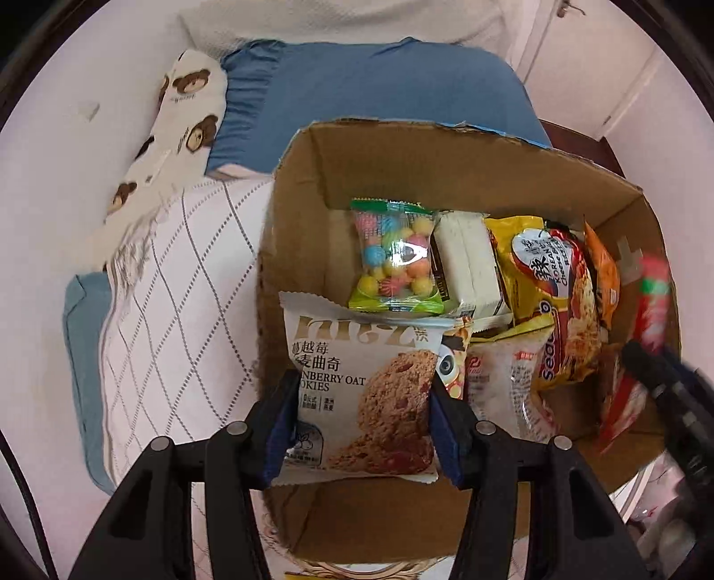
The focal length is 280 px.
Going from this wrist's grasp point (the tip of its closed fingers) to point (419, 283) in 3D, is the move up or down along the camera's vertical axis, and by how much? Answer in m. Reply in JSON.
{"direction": "up", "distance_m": 0.049}

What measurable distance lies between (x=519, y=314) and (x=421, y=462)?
162 mm

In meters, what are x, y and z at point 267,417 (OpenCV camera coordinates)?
(-0.029, 0.037, 0.080)

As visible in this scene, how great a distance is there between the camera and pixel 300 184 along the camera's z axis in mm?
158

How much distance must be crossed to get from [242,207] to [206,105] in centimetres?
84.5

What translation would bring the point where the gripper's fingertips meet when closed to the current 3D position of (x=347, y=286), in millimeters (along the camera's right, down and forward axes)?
(-8, -47, 88)

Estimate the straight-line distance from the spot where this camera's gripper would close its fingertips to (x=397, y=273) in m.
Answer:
0.093

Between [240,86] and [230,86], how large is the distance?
50mm

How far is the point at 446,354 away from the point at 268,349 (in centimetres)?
11.0

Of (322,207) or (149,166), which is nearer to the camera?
(322,207)

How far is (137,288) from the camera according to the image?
24.9 cm

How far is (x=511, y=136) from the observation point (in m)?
0.139

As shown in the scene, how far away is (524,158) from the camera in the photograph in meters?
0.151

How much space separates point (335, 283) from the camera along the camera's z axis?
0.220 metres

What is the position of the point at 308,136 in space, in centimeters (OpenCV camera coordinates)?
(-3.1, -10.3, 14.6)

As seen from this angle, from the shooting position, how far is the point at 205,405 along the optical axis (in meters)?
0.219

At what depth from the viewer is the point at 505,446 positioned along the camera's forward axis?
0.062m

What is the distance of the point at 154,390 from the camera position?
0.228 metres

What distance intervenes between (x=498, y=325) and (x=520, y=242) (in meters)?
0.076

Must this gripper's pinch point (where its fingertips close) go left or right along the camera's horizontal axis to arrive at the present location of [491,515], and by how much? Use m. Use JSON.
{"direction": "right", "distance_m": 0.030}

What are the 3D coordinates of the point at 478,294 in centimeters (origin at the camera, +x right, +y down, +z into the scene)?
(9.1, -0.6, 19.3)

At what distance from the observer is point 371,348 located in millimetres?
104

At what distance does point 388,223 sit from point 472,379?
5.04 inches

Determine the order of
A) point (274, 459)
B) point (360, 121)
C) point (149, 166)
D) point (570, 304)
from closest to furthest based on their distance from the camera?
point (274, 459)
point (360, 121)
point (570, 304)
point (149, 166)

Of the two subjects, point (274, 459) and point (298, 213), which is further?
point (298, 213)

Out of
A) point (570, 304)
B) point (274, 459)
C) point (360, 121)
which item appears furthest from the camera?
point (570, 304)

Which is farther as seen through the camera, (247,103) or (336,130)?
(247,103)
